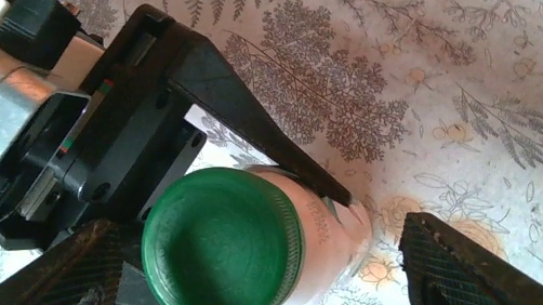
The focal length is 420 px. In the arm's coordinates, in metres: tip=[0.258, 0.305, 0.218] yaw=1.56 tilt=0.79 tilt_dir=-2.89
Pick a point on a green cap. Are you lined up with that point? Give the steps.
Green cap: pixel (222, 247)
Going straight down, the gripper lands at: (268, 235)
Error right in the picture ≈ -0.011 m
Error up in the picture ≈ -0.003 m
Picture right, in the arm's axes = (cos(yaw), sin(yaw)) = (cos(1.56), sin(1.56)) = (0.011, 1.000)
Picture up, in the arm's axes = (-sin(yaw), cos(yaw)) = (-1.000, 0.011)
Move = error right × picture right + error up × picture up = -0.011 × (0.011, 1.000) + (-0.003) × (-1.000, 0.011) = (0.003, -0.011) m
Goal = tip + move = (0.258, 0.305) + (0.003, -0.011) = (0.261, 0.294) m
Distance to move = √(0.003² + (-0.011)²) = 0.011 m
Lined up (within 0.02 m)? 0.011 < 0.02, so yes
